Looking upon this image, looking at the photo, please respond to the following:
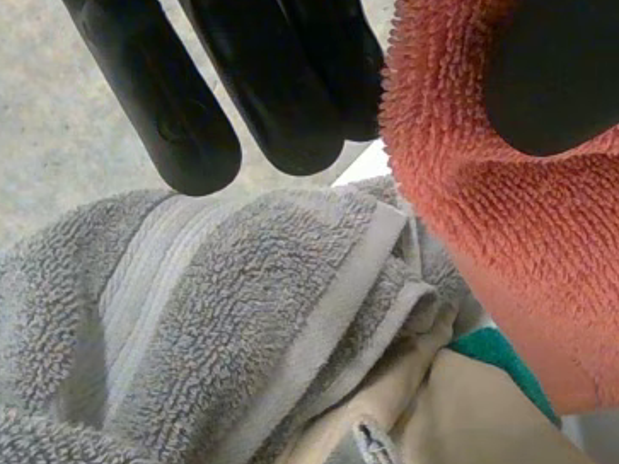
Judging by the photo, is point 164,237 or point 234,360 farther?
point 164,237

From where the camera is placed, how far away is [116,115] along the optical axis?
62.6 cm

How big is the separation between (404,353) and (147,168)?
1.380 feet

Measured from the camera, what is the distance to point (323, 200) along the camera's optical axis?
29.9 cm

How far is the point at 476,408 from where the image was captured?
0.790 ft

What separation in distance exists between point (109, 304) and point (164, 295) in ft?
0.090

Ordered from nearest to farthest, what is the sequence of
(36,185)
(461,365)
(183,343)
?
(183,343)
(461,365)
(36,185)

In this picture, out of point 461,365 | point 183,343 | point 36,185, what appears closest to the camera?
point 183,343

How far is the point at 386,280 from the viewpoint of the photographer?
27.5 cm

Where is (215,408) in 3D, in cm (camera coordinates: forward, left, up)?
(22.5, 3.0, -5.7)

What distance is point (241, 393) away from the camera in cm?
23.2

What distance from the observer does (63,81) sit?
1.997 feet

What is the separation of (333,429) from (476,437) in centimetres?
5.8

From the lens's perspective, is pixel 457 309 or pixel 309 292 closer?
pixel 309 292

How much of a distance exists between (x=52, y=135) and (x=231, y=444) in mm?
468

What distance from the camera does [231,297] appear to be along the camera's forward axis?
24.2 centimetres

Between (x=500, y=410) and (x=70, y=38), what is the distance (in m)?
0.514

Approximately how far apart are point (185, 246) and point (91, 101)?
1.319 feet

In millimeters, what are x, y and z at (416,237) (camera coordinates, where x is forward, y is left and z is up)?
(308, -50, -3)

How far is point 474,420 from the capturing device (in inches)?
9.27

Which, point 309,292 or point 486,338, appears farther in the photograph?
point 486,338

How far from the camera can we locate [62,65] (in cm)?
60.4

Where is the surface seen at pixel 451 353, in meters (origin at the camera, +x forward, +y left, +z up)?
(0.291, -0.062, -0.053)
